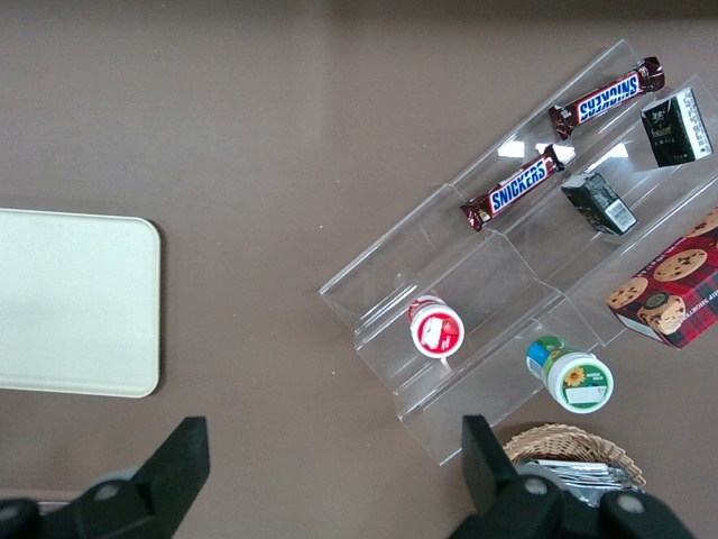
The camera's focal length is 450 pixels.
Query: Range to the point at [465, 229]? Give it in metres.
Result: 0.59 m
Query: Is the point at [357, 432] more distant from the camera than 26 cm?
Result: Yes
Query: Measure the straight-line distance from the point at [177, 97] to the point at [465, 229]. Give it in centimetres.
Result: 42 cm
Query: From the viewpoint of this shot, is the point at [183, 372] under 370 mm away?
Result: No
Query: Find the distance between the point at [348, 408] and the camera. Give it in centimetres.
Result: 62 cm
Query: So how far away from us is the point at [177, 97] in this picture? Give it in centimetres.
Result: 58 cm
